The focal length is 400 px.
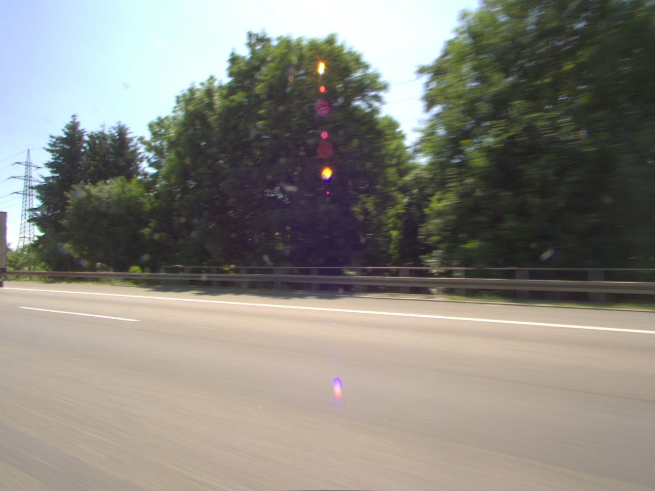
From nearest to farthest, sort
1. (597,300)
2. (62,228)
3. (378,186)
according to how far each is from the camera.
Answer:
(597,300) < (378,186) < (62,228)

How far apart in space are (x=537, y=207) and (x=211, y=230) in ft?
63.9

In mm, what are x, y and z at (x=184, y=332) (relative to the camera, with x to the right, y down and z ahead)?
(-3010, 1752, 8415)

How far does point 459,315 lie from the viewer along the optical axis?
34.9 feet

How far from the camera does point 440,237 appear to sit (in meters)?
18.2

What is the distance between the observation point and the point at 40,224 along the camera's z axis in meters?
36.0

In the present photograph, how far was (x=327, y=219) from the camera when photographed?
21.0 meters

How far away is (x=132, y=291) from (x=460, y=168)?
17.0 metres

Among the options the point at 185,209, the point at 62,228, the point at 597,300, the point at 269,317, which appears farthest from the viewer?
the point at 62,228

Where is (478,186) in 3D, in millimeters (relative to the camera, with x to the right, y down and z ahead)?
(5652, -2125, 15069)

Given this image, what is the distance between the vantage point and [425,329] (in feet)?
28.1

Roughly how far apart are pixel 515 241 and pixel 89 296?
17417mm

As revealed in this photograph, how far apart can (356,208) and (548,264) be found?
47.7 ft

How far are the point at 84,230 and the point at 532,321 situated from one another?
30.4 meters

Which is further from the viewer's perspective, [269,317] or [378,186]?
[378,186]

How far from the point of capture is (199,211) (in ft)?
92.6

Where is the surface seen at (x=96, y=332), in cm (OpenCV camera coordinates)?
(-490, 178, 850)

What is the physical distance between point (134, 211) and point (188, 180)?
425cm

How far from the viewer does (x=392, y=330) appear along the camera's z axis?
856 cm

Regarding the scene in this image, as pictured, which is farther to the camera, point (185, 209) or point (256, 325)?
point (185, 209)

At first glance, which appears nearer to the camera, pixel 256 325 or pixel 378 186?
pixel 256 325

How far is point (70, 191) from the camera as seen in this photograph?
36818 mm

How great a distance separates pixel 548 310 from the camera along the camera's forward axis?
11526 millimetres
